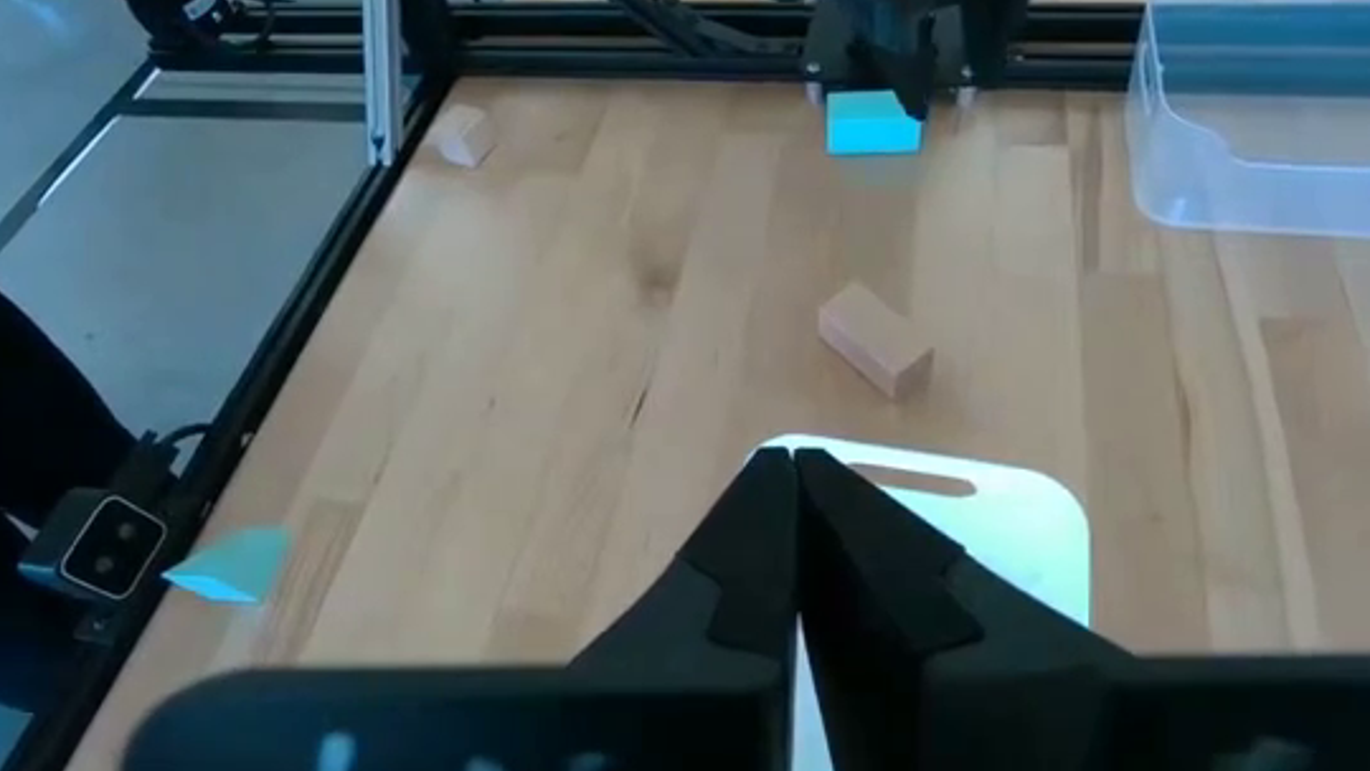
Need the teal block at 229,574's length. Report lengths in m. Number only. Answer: 0.058
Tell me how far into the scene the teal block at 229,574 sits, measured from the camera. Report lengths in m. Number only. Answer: 0.440
